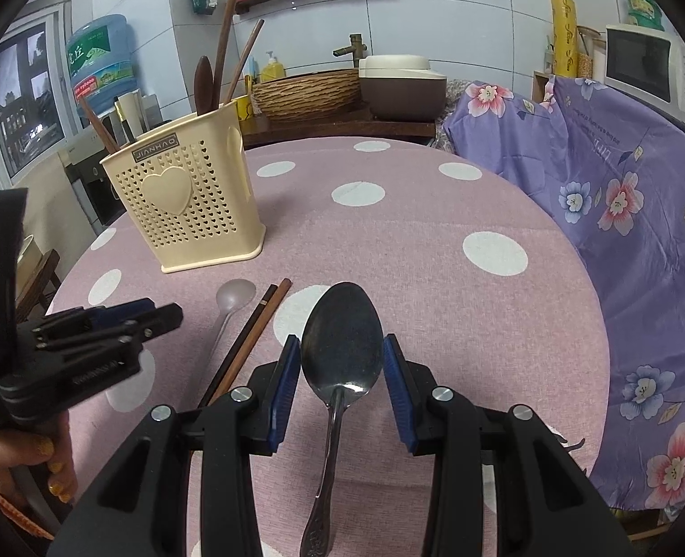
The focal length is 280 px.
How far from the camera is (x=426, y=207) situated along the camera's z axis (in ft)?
1.033

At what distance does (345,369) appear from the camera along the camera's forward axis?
0.109m

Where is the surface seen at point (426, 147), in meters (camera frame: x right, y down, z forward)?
(0.160, -0.249, 0.466)

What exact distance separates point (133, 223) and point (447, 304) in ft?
1.726

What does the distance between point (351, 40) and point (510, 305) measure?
3.466ft

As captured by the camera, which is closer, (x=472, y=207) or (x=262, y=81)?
(x=472, y=207)

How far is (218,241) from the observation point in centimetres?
26.2

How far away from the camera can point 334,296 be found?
126 millimetres

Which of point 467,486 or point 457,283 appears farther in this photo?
point 457,283

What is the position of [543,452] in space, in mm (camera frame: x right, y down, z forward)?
(54, 47, 48)

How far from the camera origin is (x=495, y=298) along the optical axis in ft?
0.679

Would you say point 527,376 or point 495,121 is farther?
point 495,121

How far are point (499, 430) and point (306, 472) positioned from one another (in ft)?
0.392

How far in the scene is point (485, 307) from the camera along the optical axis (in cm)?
20.2

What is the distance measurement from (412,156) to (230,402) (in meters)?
0.466

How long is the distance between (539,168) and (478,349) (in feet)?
2.057

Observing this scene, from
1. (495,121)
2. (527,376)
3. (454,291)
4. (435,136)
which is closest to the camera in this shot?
(527,376)

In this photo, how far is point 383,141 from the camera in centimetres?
50.6

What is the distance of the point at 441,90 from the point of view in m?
0.548

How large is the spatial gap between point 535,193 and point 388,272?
1.868ft

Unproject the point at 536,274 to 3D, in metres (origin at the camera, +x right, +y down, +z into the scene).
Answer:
(0.187, -0.003, 0.218)

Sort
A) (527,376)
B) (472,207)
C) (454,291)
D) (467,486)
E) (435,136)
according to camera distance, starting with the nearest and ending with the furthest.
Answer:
(467,486) → (527,376) → (454,291) → (472,207) → (435,136)

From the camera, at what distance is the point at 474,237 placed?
26.6 cm
